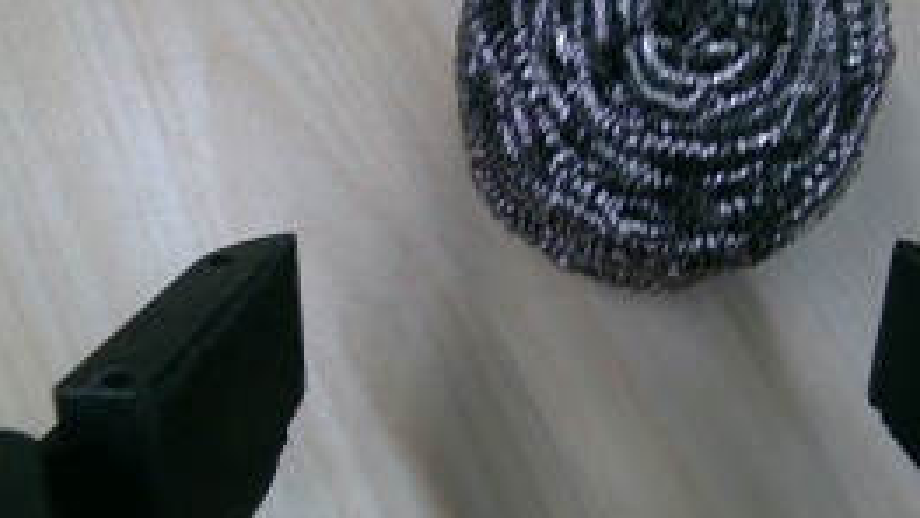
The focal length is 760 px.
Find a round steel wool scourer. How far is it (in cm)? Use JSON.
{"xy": [676, 54], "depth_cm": 9.2}
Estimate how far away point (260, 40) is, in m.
0.14
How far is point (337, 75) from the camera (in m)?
0.14
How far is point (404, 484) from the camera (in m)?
0.12
